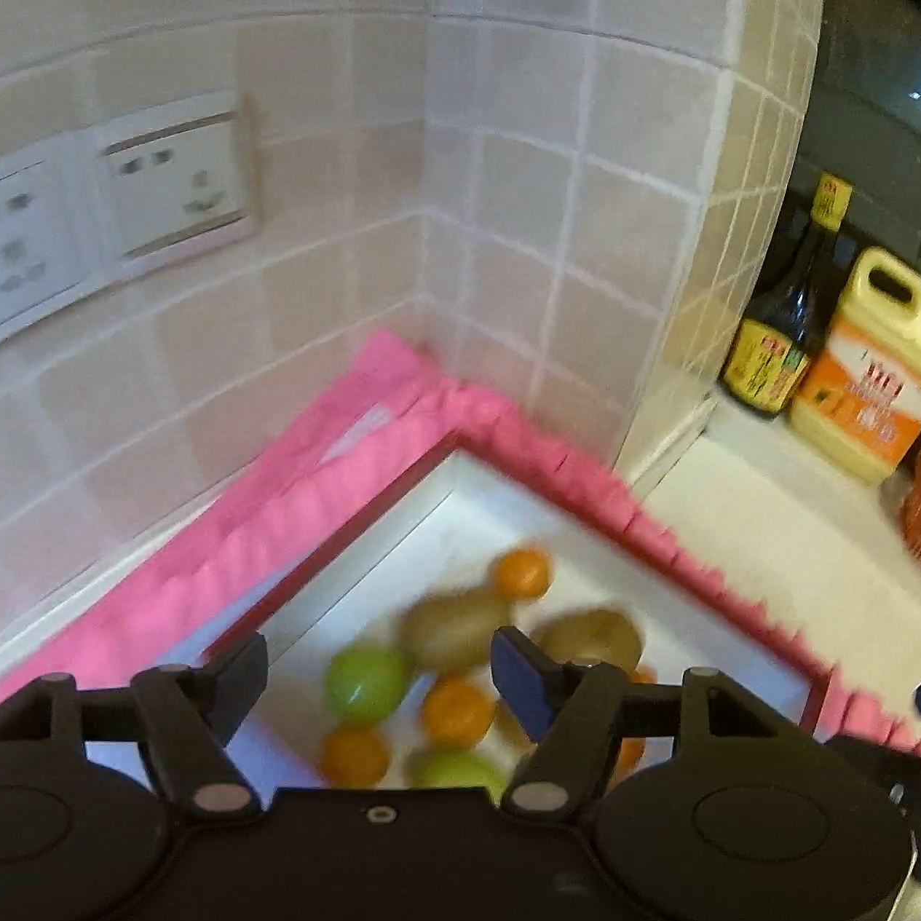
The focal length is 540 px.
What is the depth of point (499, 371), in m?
0.386
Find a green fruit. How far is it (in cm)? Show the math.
Position in the image: (368, 678)
Endpoints: (325, 675), (405, 694)
Span in the image = √((405 - 325)² + (694 - 675)²) = 82 px
Physical span ≈ 4.4 cm
Distance = focal length · physical span / span in the image = 540 · 4.4 / 82 = 29.0 cm
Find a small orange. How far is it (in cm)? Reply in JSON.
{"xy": [456, 714], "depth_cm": 26.7}
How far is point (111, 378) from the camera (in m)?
0.263
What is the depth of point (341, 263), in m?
0.328
